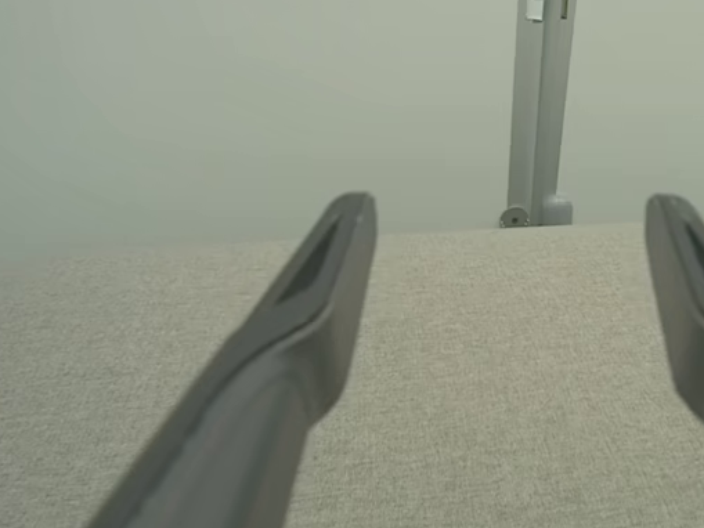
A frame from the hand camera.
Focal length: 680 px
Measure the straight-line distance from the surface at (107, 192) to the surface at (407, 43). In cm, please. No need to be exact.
Roughly 37 cm in a straight line.
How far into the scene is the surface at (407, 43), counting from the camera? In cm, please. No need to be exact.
About 72 cm from the camera.
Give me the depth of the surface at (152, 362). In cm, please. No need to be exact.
It's 38 cm away.
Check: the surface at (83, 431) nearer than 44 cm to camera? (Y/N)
Y
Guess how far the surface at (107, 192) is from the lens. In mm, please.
The depth is 807 mm.
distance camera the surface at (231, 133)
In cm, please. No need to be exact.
It's roughly 77 cm from the lens.
